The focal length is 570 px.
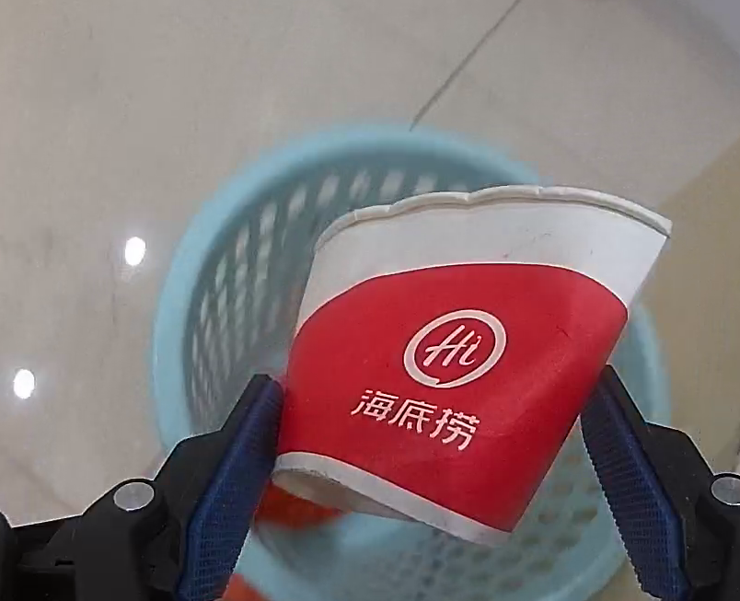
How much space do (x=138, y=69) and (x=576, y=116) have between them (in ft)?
2.371

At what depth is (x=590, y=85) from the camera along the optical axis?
966 mm

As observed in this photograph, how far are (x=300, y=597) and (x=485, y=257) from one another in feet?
0.553

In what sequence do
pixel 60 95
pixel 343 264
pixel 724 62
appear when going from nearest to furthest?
pixel 343 264, pixel 60 95, pixel 724 62

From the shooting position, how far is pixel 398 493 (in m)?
0.094

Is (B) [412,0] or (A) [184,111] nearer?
(A) [184,111]

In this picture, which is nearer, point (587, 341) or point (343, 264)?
point (587, 341)

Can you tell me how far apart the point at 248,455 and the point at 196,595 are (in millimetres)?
31

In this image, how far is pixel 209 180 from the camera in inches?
25.58

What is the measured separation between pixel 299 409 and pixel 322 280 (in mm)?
30

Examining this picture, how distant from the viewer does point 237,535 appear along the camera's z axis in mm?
90

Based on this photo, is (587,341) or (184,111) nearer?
(587,341)

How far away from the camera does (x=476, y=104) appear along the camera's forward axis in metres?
0.841

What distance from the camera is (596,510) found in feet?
0.898

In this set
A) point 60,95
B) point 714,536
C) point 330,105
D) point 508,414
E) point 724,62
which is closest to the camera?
point 714,536

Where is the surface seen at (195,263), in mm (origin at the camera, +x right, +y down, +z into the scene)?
(-81, -16, 254)

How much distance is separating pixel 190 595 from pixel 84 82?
2.461 feet

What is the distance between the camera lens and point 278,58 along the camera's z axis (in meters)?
0.756

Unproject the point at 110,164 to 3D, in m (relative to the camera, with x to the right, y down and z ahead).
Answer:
(-0.314, -0.154, 0.616)

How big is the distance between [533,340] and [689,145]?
3.770 feet

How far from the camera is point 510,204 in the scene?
0.375 ft

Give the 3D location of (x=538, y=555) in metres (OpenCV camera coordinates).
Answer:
(0.086, 0.139, 0.274)

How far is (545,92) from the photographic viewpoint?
91.2cm
